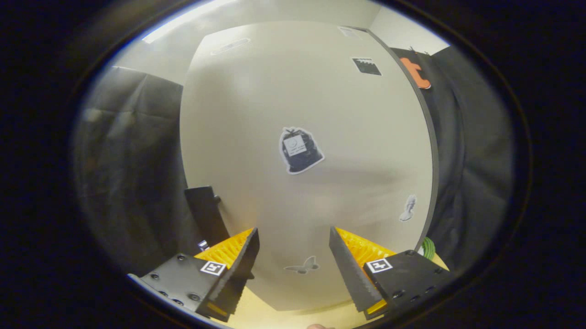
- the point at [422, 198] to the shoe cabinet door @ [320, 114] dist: 18.9 cm
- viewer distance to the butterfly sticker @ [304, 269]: 15.1 cm
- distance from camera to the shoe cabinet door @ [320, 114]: 14.4 cm
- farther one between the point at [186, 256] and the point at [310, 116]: the point at [310, 116]
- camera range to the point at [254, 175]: 14.4 cm
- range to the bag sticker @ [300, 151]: 14.5 cm
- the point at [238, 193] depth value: 14.4 cm
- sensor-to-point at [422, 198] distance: 15.3 cm
